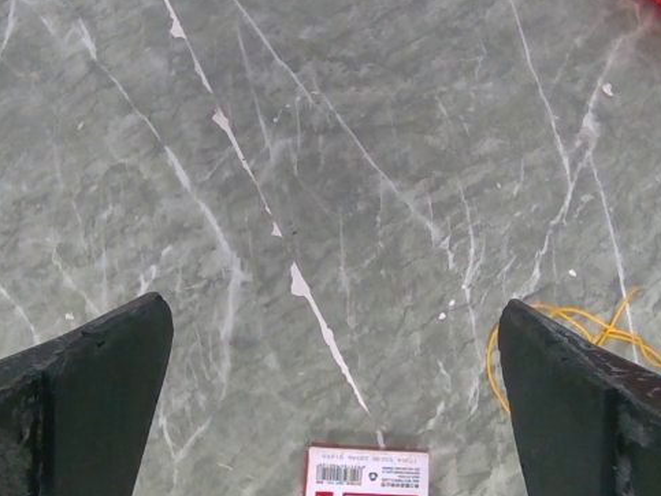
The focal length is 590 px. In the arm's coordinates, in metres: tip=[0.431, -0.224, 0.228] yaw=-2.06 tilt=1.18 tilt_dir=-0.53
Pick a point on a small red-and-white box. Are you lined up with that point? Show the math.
Small red-and-white box: at (364, 481)
Spot straight below the gripper: (308, 371)
Error right in the picture ≈ 0.033 m
Error up in the picture ≈ -0.060 m
Picture right, in the arm's axes = (cos(yaw), sin(yaw)) = (cos(-2.06), sin(-2.06)) = (-0.470, -0.883)
Picture up, in the arm's axes = (-sin(yaw), cos(yaw)) = (0.883, -0.470)
Move = error right × picture right + error up × picture up = 0.033 × (-0.470, -0.883) + (-0.060) × (0.883, -0.470) = (-0.068, -0.001) m
Goal = tip + move = (0.431, -0.224) + (-0.068, -0.001) = (0.363, -0.225) m
Distance to move = √((-0.068)² + (-0.001)²) = 0.068 m
Lined up (within 0.02 m)? 0.068 ≥ 0.02, so no
